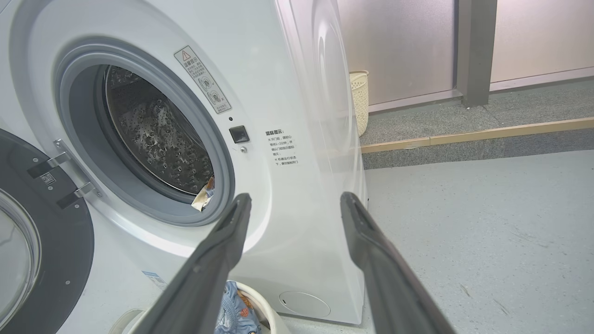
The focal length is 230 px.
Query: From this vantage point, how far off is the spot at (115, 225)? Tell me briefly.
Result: 52.3 cm from the camera.
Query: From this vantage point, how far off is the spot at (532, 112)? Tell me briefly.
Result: 80.9 cm from the camera.
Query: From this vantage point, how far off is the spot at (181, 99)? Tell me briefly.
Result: 29.7 cm from the camera.
